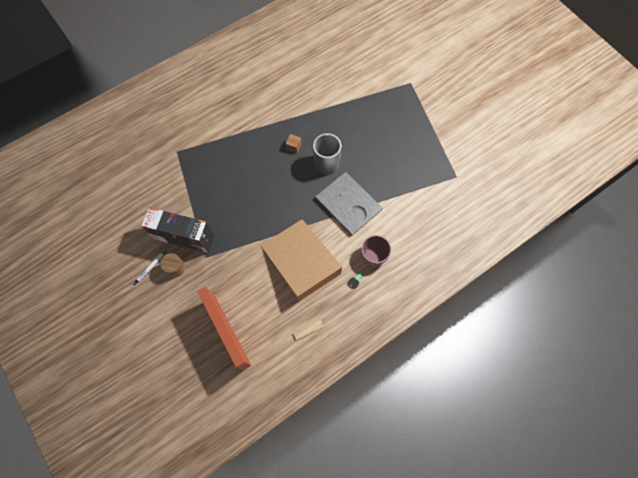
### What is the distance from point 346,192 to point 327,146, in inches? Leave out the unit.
4.9

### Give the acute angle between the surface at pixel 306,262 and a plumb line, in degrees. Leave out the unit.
70

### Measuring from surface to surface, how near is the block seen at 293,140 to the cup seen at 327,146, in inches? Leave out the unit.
2.0

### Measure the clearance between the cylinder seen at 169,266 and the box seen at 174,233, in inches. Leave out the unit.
1.2

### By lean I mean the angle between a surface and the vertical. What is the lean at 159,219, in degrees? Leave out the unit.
90

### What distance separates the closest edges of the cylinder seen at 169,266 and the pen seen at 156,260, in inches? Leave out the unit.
0.8

